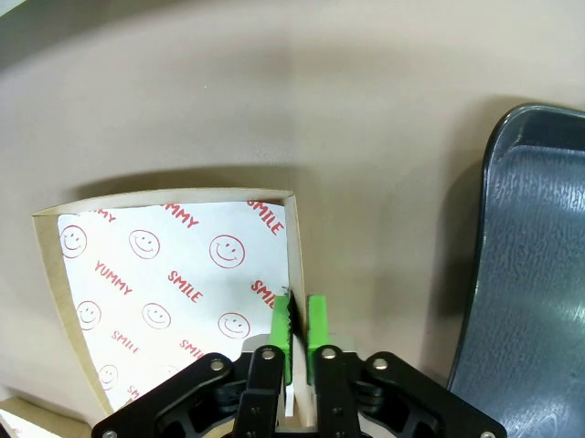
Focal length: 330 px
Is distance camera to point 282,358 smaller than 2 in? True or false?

False

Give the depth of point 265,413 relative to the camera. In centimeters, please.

Roughly 7.9 cm from the viewpoint.

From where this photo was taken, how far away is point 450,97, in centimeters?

Its depth is about 13.3 cm.

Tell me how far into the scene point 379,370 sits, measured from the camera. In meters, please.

Somewhere near 0.096 m.

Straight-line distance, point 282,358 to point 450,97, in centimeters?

Roughly 13.1 cm.

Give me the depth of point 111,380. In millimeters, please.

Roughly 183 mm from the viewpoint.

